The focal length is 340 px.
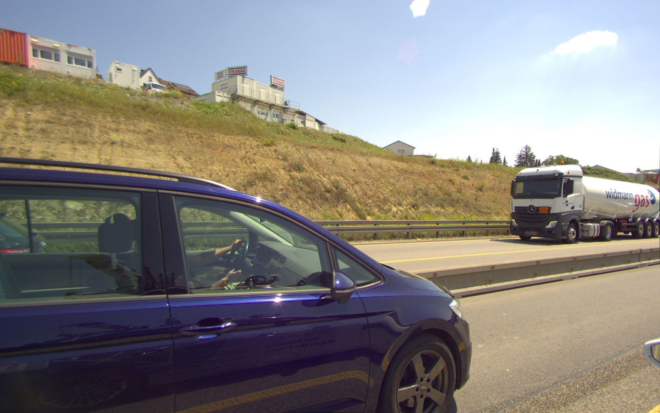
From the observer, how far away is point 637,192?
67.8 ft

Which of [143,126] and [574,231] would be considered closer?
[574,231]

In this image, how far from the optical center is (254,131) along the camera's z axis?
81.7ft

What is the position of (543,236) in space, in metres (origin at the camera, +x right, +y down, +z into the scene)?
(11.28, 1.42, 18.10)

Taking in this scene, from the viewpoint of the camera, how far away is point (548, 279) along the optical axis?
7231mm

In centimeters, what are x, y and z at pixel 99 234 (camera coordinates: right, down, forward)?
(-102, 11, 148)

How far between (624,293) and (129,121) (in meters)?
23.3

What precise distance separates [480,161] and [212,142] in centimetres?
2854

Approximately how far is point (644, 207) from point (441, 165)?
49.1 ft

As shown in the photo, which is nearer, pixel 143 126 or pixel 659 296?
pixel 659 296

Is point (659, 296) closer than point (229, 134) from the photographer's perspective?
Yes

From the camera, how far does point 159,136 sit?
19887mm

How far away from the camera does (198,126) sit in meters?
22.5

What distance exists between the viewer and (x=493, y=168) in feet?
119

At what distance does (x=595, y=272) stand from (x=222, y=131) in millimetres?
21550

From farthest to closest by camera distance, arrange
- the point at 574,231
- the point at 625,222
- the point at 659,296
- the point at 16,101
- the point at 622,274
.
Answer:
1. the point at 625,222
2. the point at 16,101
3. the point at 574,231
4. the point at 622,274
5. the point at 659,296

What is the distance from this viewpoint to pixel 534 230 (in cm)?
1682

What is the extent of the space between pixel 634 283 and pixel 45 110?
2552cm

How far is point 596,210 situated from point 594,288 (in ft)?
52.1

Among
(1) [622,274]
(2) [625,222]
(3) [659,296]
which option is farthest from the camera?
(2) [625,222]

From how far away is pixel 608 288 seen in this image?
6.47 meters

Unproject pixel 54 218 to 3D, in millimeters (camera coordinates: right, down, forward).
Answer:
(-1200, 39, 1458)

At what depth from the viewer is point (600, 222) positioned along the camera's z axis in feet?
60.0
